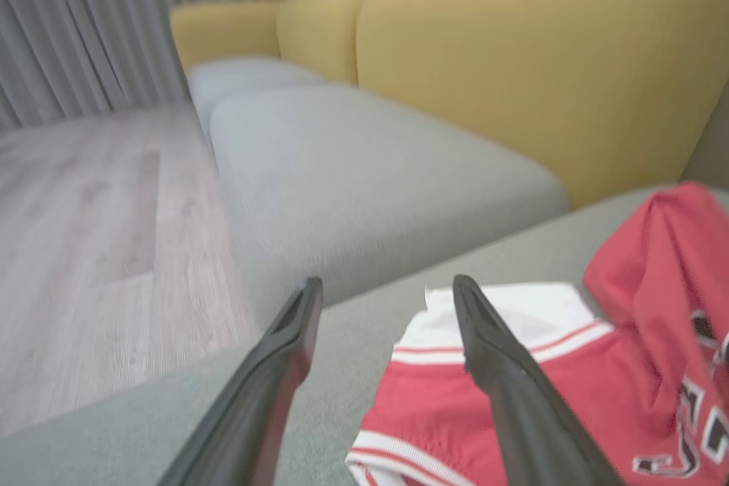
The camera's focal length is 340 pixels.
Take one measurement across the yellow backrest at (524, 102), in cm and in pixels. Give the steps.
Real span ~ 76.7 cm
Edge pixels: (404, 102), (716, 102)
Span in pixels = 716 - 404 = 312 px
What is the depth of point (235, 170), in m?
0.674
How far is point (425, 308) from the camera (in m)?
0.305
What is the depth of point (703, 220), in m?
0.237
